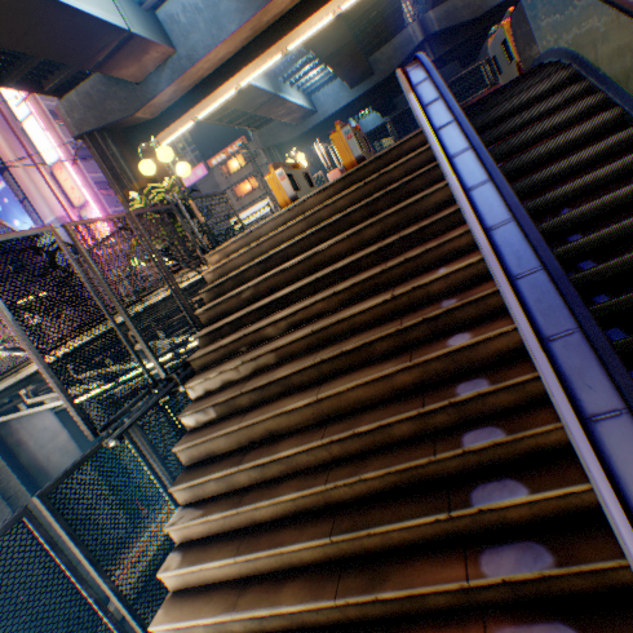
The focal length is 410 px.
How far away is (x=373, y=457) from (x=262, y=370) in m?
1.95

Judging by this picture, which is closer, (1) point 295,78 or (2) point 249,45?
(2) point 249,45

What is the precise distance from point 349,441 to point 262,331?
6.70 feet

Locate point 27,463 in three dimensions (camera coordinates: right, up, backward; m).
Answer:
(-8.25, -4.19, -11.73)

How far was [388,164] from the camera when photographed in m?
5.96

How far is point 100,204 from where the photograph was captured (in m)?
34.1

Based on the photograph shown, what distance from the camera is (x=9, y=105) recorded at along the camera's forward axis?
29719 millimetres

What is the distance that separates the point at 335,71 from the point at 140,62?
54.3ft

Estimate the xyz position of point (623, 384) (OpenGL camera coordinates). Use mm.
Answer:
(1681, -372, -2274)

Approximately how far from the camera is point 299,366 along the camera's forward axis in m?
4.54

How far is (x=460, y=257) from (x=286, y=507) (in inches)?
119

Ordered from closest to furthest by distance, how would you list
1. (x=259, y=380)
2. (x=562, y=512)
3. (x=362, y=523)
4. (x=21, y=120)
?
(x=562, y=512) < (x=362, y=523) < (x=259, y=380) < (x=21, y=120)

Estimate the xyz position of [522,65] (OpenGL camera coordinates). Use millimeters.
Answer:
(3623, 4421, -7325)

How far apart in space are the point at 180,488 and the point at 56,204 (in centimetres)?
3272

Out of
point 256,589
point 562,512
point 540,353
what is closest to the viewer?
point 540,353

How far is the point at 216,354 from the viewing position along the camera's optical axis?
564 cm

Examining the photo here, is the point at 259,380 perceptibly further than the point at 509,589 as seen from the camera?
Yes

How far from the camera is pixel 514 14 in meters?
6.61

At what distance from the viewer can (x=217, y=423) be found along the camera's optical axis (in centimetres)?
496

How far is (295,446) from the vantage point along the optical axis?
405 cm

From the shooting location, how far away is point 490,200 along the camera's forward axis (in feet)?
11.6

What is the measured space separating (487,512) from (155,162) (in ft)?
67.7
